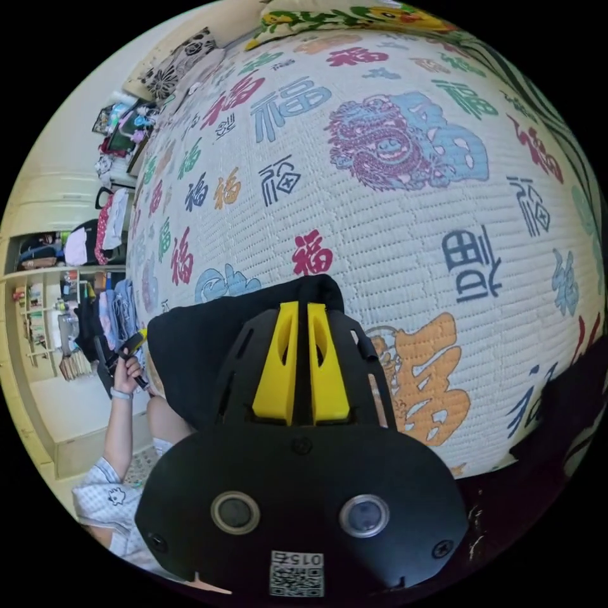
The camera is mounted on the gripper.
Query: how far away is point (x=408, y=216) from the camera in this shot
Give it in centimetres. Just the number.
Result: 12.8
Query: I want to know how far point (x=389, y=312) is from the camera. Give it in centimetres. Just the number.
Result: 14.5
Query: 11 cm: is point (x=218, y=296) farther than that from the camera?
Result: Yes
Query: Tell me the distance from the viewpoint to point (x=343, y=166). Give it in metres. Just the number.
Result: 0.144
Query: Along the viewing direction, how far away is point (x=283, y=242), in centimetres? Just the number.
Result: 18.3
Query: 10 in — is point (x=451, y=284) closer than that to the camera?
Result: Yes
